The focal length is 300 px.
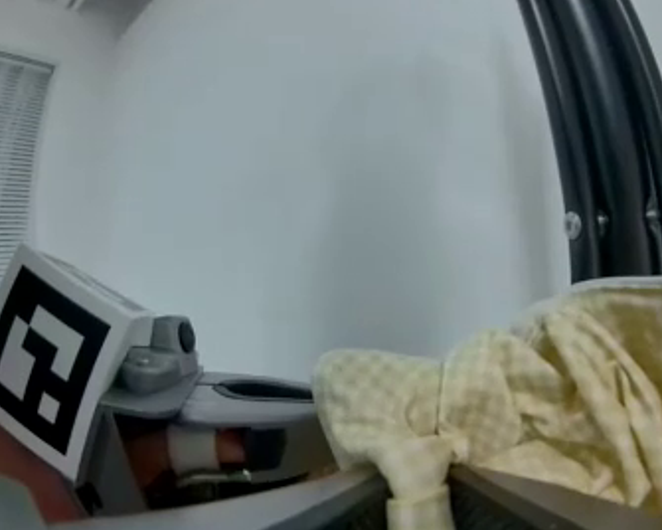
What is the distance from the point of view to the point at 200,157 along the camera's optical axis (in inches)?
34.65

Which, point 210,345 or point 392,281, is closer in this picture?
point 392,281

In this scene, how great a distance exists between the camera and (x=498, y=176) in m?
0.457

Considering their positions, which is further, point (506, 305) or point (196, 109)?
point (196, 109)

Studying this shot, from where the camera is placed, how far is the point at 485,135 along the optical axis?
47.1 centimetres

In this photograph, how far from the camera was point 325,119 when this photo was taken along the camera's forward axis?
65.1cm

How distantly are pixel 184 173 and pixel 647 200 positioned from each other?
41.13 inches

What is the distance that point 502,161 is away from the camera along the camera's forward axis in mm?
453

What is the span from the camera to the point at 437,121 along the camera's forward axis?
0.518 m

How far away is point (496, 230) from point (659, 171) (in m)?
0.401

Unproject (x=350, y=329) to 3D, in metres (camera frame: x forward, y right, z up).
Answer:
(0.607, 0.037, -0.130)

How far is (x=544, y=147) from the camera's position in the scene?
41.4 centimetres

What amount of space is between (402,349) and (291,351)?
0.899 feet

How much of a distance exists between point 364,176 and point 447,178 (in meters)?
0.165

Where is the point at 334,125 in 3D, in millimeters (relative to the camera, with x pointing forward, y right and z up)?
(636, -2, 294)

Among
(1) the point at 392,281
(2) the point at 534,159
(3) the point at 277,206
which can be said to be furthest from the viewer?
(3) the point at 277,206

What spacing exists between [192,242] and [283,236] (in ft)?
1.140

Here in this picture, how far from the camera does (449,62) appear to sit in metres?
0.508

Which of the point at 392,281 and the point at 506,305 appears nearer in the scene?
the point at 506,305

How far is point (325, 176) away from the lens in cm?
64.4

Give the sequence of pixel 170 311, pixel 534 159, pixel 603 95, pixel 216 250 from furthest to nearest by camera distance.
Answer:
1. pixel 170 311
2. pixel 216 250
3. pixel 534 159
4. pixel 603 95

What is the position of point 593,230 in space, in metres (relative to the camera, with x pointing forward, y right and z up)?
(0.100, 0.113, 0.021)

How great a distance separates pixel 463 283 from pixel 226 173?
66.0 centimetres
